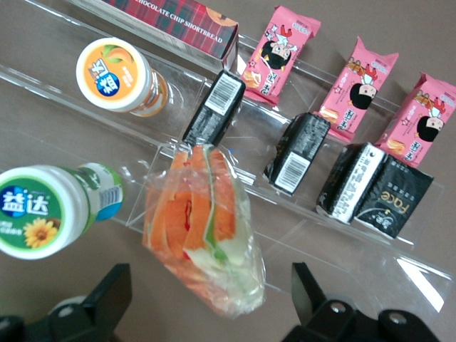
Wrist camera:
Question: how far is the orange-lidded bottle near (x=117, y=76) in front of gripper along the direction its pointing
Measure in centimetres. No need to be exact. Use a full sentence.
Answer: Depth-wise, along the approach, the orange-lidded bottle near (x=117, y=76) lies in front of the fingers by 7 cm.

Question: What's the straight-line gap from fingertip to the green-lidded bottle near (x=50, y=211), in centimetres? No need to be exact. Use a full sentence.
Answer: The separation between the fingertips and the green-lidded bottle near (x=50, y=211) measures 10 cm.

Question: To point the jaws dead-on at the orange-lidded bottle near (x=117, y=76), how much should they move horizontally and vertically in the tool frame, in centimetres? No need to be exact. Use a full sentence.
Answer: The alignment correction needed for the orange-lidded bottle near (x=117, y=76) in the gripper frame is 8 cm left and 12 cm up.

